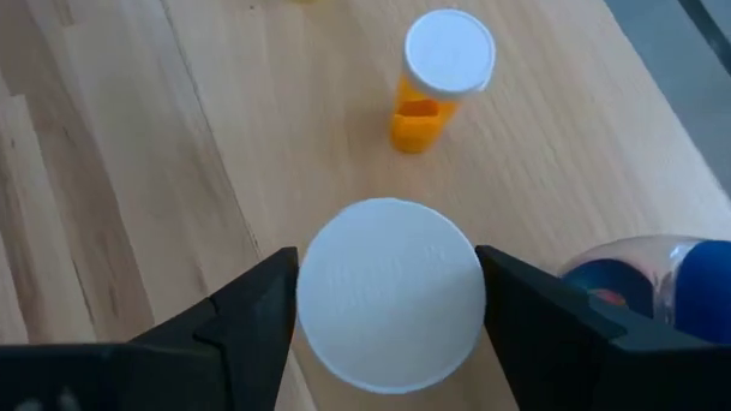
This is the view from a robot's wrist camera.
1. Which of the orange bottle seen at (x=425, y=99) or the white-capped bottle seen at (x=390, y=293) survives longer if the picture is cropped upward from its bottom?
the orange bottle
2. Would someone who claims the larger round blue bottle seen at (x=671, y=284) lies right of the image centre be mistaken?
no
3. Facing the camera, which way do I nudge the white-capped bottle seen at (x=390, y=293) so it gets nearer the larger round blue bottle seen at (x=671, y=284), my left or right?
left
